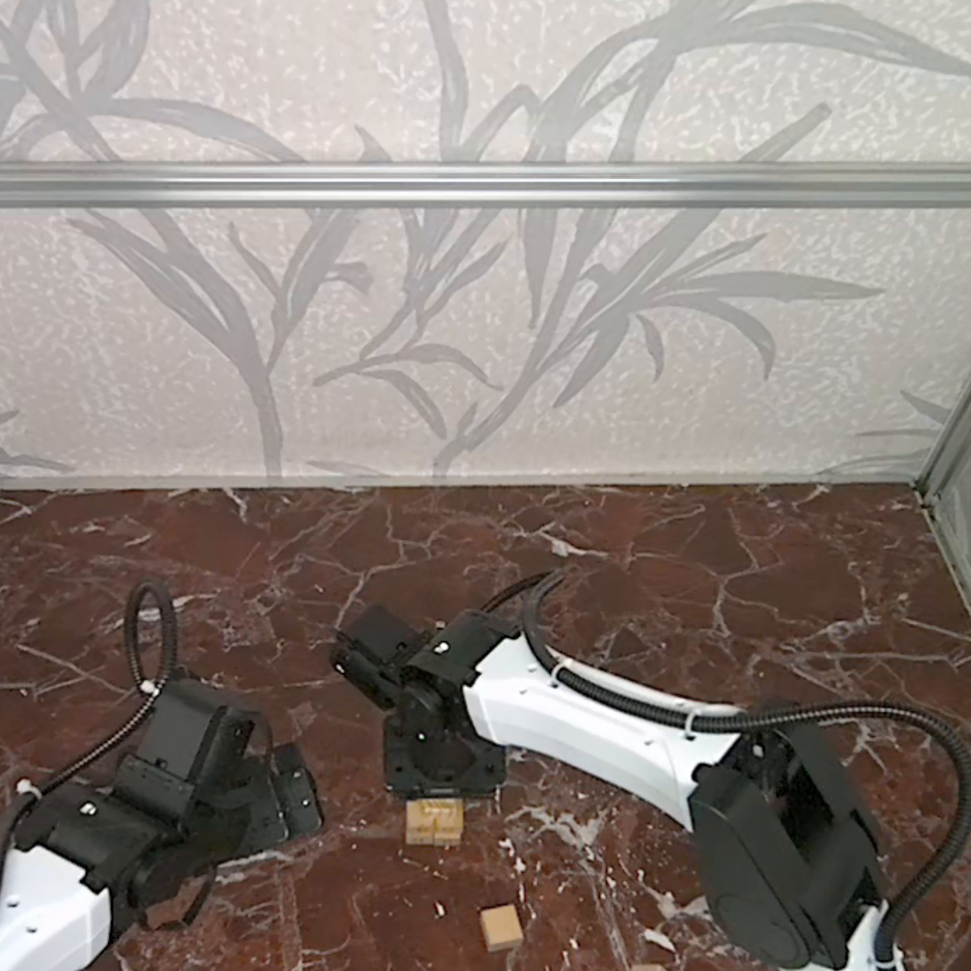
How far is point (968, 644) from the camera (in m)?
1.10
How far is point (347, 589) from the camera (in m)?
1.15
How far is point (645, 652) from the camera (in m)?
1.09
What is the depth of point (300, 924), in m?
0.90
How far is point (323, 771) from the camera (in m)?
1.00
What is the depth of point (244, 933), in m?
0.90
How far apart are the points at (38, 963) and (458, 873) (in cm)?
48.0
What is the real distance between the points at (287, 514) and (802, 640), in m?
0.59
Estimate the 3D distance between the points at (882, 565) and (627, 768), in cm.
70.7
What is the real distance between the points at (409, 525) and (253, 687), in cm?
28.0
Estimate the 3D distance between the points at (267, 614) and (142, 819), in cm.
53.4
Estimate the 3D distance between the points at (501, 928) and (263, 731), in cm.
33.7
